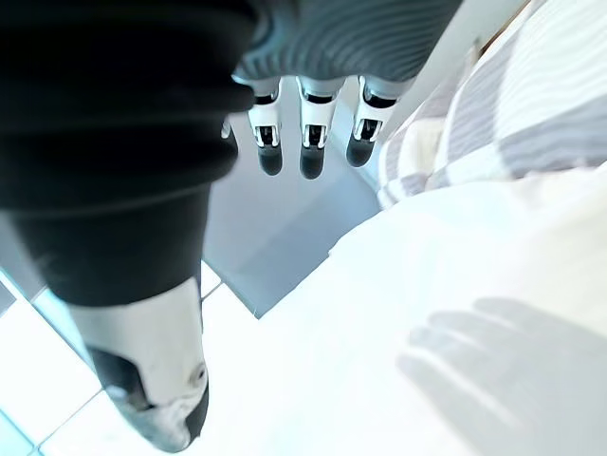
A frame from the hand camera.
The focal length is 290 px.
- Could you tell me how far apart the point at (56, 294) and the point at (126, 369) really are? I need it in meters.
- Around 0.025 m.
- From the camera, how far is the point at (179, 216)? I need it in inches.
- Around 2.3 in.
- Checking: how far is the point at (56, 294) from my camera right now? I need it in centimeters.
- Around 6.1 cm.
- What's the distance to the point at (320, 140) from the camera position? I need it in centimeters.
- Around 18.1 cm.
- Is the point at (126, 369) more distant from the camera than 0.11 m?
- No.
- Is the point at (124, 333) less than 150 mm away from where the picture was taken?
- Yes.
